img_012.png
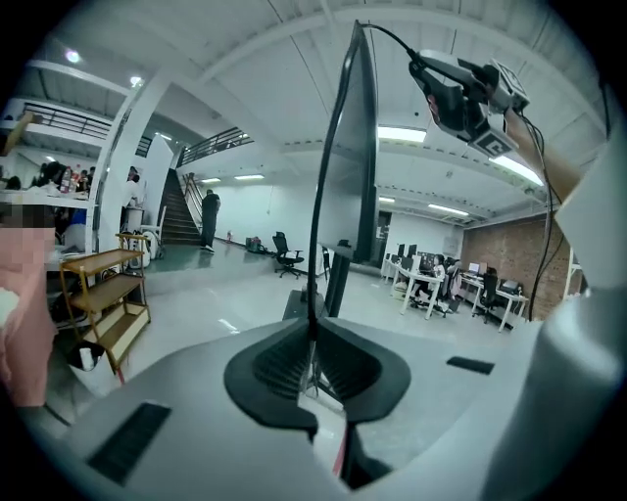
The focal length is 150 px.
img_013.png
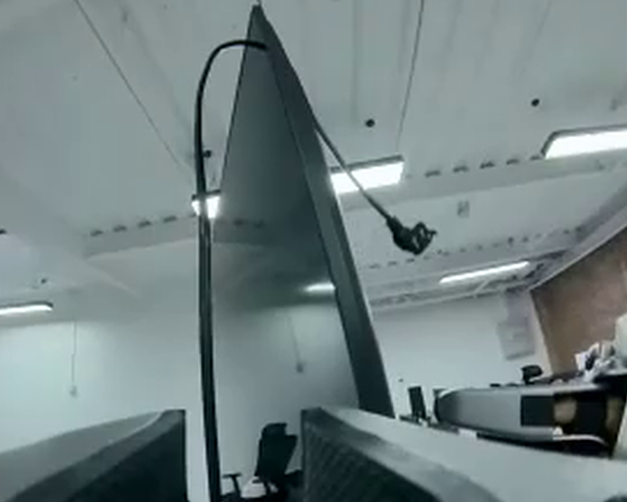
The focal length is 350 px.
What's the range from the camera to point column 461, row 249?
Approx. 4.62 m
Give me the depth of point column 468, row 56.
Approx. 1.75 m
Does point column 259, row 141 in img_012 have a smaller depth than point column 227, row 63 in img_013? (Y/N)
N
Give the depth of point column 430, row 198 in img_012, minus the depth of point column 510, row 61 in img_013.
1.70 m
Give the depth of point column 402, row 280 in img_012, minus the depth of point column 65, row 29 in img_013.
2.27 m
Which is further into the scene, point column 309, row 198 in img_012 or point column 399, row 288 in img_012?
Point column 309, row 198 in img_012
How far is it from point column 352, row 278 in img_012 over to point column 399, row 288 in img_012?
Approx. 1.68 m
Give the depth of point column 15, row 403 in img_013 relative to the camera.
Approx. 3.16 m
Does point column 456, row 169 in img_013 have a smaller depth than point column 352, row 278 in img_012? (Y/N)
Y
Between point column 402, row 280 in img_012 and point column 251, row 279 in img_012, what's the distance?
Approx. 3.57 m
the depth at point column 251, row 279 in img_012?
Approx. 2.78 m
